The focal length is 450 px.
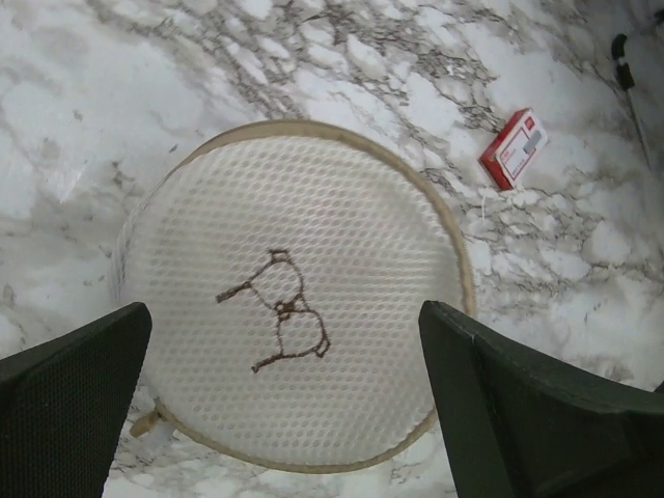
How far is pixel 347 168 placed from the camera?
20.0 centimetres

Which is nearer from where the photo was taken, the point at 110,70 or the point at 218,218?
the point at 218,218

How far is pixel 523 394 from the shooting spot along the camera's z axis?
83 millimetres

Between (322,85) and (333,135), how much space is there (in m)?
0.144

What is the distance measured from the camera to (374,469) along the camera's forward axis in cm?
34.5

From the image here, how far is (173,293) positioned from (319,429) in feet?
0.304

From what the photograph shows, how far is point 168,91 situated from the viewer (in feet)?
0.894

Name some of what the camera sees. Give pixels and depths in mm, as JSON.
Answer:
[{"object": "laundry bag", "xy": [293, 312], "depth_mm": 205}]

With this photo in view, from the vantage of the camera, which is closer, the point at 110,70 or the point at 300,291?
the point at 300,291

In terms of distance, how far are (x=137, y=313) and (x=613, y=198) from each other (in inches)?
20.16

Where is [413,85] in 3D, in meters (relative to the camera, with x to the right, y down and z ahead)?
(0.064, -0.130, 0.364)

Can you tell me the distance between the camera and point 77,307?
9.75 inches

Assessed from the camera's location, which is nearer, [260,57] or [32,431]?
[32,431]

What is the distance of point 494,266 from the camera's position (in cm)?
40.7

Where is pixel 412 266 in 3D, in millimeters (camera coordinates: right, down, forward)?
(36, 8, 207)

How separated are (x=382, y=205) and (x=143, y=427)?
15.5 cm

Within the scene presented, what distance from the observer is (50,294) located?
0.791 ft

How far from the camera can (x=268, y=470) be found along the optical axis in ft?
0.995
